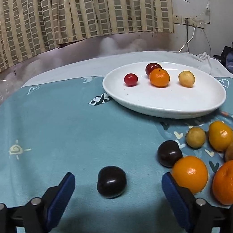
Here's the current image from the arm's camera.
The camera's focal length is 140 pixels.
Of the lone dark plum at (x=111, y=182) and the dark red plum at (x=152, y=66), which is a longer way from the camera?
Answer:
the dark red plum
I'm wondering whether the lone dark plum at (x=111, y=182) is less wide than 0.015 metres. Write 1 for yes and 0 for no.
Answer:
0
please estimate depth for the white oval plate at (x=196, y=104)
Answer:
approx. 0.220 metres
